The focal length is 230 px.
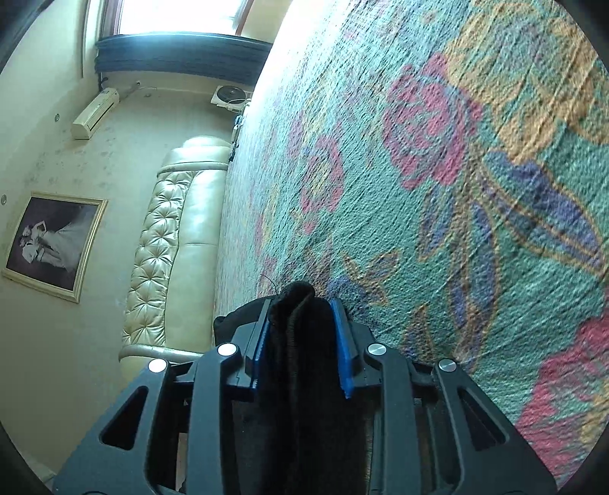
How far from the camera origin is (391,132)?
0.103 meters

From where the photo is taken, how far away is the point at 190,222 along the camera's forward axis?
1398 millimetres

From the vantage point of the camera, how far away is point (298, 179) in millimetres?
221

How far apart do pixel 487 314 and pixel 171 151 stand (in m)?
2.244

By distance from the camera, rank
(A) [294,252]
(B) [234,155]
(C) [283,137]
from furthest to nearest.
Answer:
(B) [234,155] → (C) [283,137] → (A) [294,252]

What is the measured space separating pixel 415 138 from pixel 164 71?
3575mm

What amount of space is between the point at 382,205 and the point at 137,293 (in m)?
1.538

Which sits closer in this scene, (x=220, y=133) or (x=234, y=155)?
(x=234, y=155)

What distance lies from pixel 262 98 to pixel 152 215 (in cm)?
122.1

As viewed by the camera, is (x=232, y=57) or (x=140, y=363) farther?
(x=232, y=57)

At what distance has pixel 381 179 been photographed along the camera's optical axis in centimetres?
10.8

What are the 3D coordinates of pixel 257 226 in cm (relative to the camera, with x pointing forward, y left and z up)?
(37.6, 7.9, 3.1)

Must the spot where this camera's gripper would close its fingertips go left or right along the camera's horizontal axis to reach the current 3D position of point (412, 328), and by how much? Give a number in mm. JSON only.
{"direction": "right", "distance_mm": 40}

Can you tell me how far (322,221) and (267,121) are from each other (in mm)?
413

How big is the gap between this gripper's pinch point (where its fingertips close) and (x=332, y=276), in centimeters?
2.6

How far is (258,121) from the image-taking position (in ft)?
2.095

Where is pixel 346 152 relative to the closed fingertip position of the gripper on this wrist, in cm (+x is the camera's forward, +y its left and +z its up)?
(1.3, -2.5, 9.7)

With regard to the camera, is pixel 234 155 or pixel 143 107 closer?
pixel 234 155

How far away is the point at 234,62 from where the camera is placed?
7.133 feet

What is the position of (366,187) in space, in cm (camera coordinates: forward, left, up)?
(11.9, -3.2, 3.1)

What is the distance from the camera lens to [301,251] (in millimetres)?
192

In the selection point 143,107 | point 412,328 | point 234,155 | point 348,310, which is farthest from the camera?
point 143,107

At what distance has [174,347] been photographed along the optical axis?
104.6cm

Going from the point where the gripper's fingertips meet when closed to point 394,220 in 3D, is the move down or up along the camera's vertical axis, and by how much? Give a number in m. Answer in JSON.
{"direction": "up", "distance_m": 0.048}

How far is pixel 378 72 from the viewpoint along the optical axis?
11.1 cm

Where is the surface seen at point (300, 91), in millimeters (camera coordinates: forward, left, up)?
(265, 8, 206)

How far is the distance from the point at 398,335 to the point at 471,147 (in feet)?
0.255
